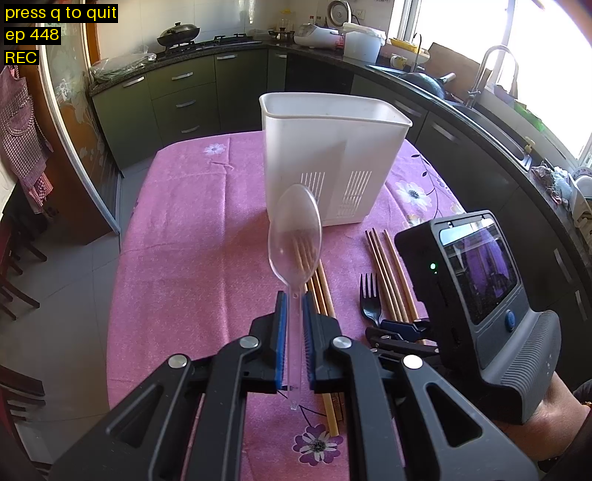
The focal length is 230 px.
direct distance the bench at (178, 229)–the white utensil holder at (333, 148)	8.8 in.
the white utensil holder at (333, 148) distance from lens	7.6 in.
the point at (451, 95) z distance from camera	28.1 in.
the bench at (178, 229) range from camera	11.1 in.
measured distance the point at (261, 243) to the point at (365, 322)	6.0 in.
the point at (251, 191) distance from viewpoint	13.0 in.
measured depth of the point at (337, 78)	34.7 in.
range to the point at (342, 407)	6.9 in.
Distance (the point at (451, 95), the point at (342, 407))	48.7 in.
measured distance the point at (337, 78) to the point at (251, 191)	37.4 in.
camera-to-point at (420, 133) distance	26.6 in.
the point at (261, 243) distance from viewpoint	11.0 in.
